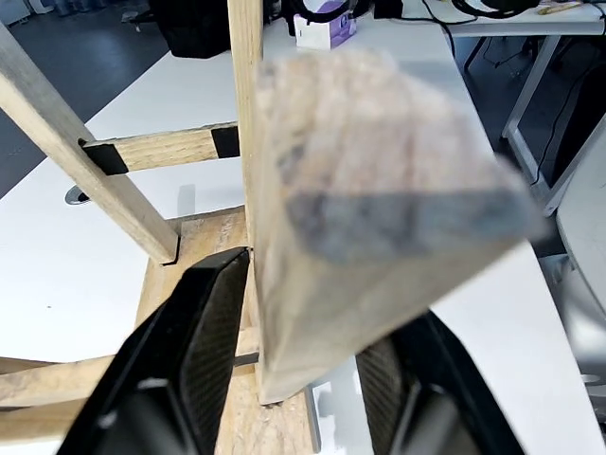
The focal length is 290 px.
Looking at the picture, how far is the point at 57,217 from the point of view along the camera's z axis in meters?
0.39

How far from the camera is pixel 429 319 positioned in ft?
0.21

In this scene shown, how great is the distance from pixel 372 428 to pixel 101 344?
289mm

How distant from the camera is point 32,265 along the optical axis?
336 millimetres

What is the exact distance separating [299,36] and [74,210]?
0.62 m

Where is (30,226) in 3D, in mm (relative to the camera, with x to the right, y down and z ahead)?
(-367, -23, 382)

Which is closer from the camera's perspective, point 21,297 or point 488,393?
point 488,393

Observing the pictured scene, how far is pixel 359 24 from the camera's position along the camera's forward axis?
0.79 m

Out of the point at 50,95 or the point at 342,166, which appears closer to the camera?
the point at 342,166

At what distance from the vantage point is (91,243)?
351 mm

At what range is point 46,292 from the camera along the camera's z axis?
0.31m

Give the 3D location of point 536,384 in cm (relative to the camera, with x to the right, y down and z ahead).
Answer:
(17.3, 10.5, 21.3)

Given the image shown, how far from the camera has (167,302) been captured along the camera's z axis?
0.212ft

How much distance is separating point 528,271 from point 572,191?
0.08m

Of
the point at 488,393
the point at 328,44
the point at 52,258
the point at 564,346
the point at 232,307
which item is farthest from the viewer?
the point at 328,44

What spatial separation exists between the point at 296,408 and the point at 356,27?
90.6 centimetres

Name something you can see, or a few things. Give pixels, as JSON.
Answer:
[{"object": "crossbar", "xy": [162, 148]}]

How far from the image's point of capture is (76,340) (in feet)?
0.89
